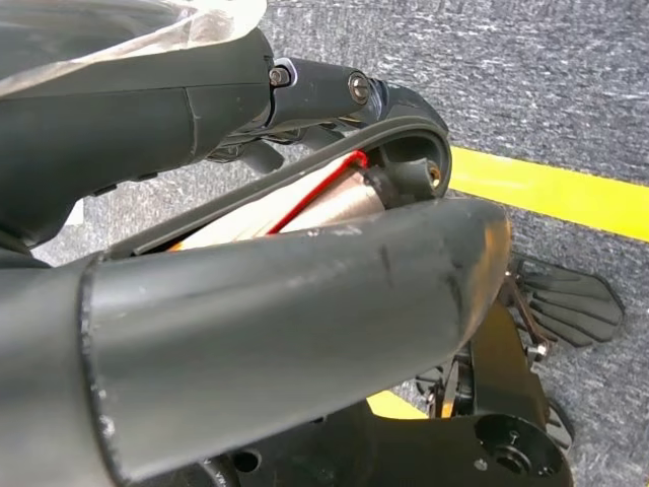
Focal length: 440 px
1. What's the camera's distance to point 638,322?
That's 52.2 centimetres.
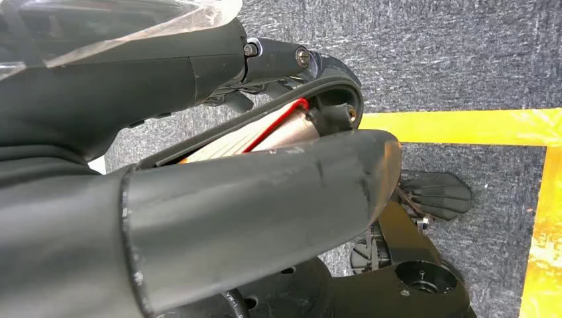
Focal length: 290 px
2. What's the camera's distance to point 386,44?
That's 58.3 centimetres.
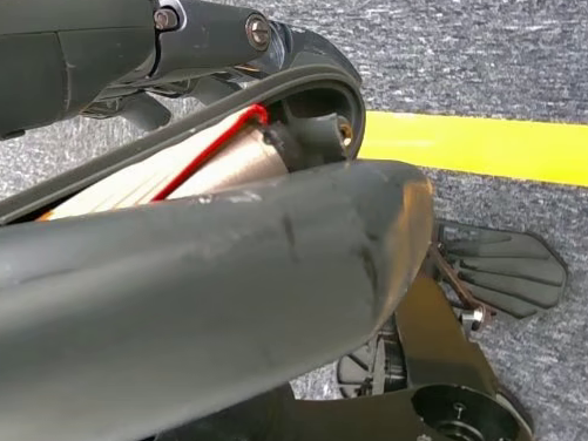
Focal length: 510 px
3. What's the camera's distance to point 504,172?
That's 58.9 centimetres.
